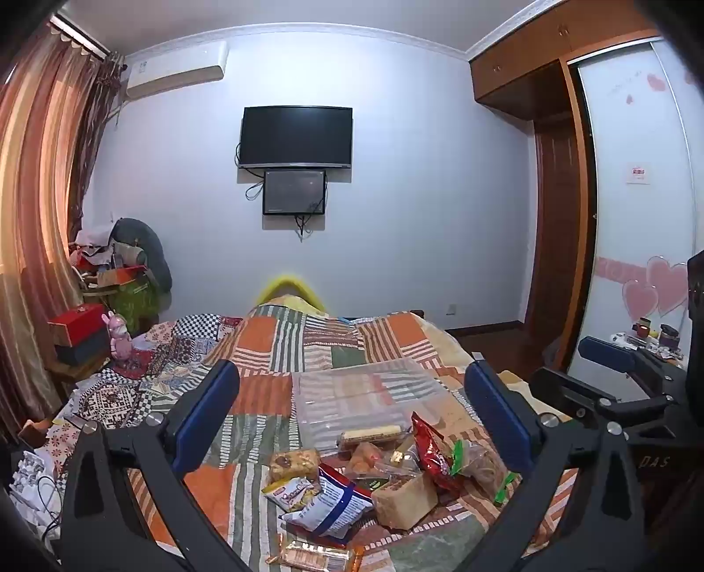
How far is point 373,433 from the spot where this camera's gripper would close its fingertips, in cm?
30.2

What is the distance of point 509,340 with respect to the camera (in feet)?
6.861

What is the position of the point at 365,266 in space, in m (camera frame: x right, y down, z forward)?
(0.086, -0.126, 1.869)

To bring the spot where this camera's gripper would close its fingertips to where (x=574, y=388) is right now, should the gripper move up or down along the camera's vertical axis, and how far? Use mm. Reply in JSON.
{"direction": "down", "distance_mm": 19}

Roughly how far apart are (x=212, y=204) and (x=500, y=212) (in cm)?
222.1

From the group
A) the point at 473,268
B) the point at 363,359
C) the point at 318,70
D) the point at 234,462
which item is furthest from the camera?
the point at 473,268

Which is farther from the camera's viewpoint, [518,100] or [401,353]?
[518,100]

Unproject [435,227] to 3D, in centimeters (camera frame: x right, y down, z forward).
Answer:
(60.8, -42.0, 190.4)

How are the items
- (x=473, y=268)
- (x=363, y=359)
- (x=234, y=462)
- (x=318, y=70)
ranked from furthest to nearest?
(x=473, y=268), (x=318, y=70), (x=363, y=359), (x=234, y=462)

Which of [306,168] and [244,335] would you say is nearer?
[244,335]

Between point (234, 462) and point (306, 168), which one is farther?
point (306, 168)

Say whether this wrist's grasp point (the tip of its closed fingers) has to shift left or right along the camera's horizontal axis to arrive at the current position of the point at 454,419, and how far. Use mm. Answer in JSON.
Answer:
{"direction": "right", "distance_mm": 192}

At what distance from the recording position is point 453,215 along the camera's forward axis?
191.0cm

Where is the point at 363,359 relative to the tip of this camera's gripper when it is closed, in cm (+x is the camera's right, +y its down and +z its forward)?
(3.3, 19.4, 67.7)

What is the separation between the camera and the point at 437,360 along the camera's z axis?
0.772 m

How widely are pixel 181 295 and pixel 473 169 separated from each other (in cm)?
239.7

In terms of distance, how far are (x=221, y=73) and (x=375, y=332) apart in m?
1.962

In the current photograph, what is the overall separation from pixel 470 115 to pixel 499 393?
7.761ft

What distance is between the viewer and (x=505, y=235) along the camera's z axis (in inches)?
80.49

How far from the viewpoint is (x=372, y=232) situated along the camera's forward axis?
5.974 ft

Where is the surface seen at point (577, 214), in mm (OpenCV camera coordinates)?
(1758, -547, 1524)

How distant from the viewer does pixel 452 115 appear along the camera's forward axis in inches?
67.70

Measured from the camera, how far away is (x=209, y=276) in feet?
5.462

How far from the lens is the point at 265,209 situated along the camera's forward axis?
5.183 ft

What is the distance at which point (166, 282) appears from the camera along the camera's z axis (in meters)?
1.520

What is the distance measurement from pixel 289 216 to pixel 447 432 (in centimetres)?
157.6

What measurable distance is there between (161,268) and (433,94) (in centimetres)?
235.9
